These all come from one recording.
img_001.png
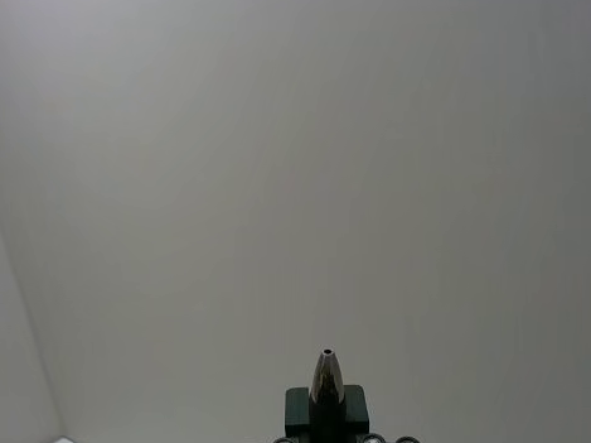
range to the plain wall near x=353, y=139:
338 millimetres
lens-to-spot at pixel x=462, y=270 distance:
302 millimetres
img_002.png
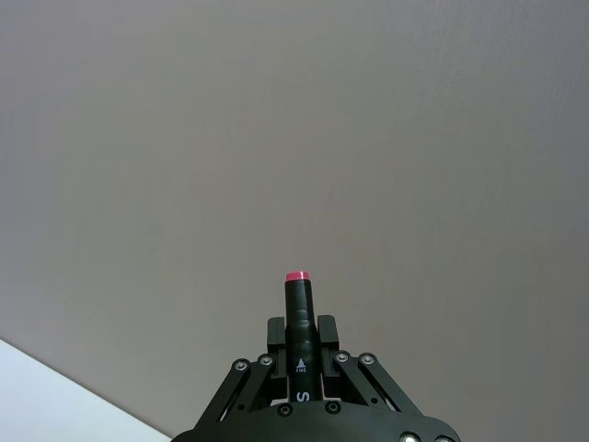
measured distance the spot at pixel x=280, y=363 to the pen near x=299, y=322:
17 millimetres
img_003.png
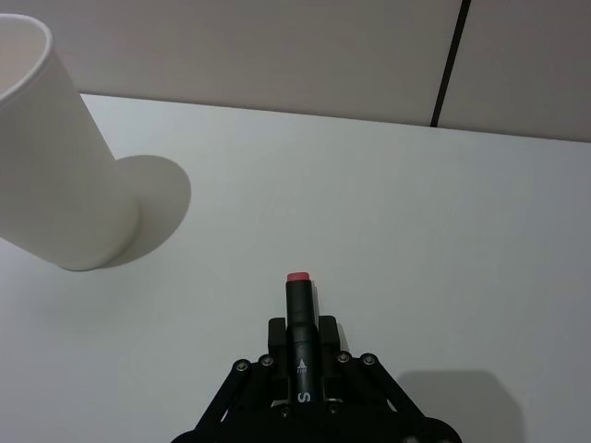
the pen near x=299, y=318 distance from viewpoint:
160 millimetres
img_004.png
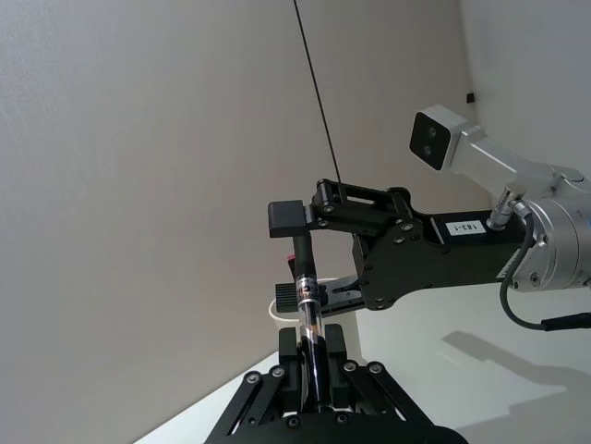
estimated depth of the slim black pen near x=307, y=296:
175 millimetres
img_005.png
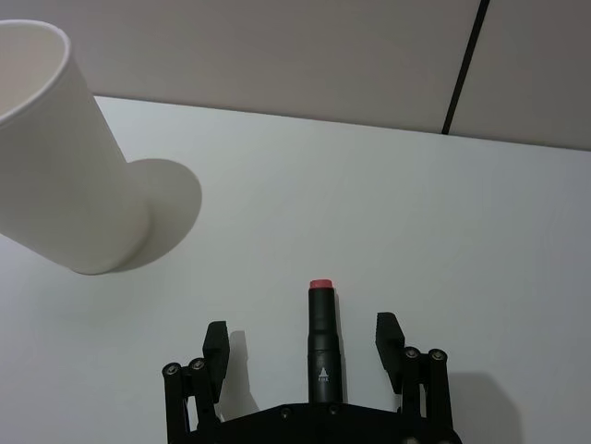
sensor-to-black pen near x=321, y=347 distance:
167 millimetres
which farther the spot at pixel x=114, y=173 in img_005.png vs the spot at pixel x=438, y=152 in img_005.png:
The spot at pixel x=438, y=152 in img_005.png
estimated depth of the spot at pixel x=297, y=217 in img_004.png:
177 millimetres
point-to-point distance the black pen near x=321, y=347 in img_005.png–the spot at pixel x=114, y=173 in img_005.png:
132 millimetres
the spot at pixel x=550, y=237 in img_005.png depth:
198 millimetres
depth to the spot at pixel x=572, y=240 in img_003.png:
193 millimetres
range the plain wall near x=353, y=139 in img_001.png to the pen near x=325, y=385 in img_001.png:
226 millimetres
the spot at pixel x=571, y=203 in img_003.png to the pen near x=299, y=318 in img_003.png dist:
167 millimetres
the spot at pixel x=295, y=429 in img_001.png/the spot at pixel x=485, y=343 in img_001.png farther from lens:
The spot at pixel x=485, y=343 in img_001.png
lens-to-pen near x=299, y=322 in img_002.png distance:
148 millimetres
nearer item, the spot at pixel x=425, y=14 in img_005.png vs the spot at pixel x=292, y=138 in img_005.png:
The spot at pixel x=425, y=14 in img_005.png
